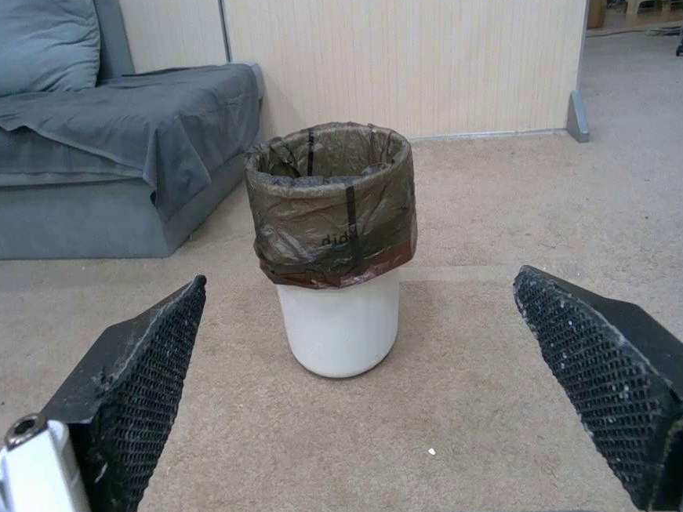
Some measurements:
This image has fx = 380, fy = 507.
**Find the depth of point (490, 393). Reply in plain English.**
In camera coordinates, point (490, 393) has a depth of 21.2 inches.

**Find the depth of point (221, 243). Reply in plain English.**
In camera coordinates, point (221, 243) has a depth of 41.5 inches.

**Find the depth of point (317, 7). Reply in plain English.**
In camera coordinates, point (317, 7) has a depth of 52.5 inches.

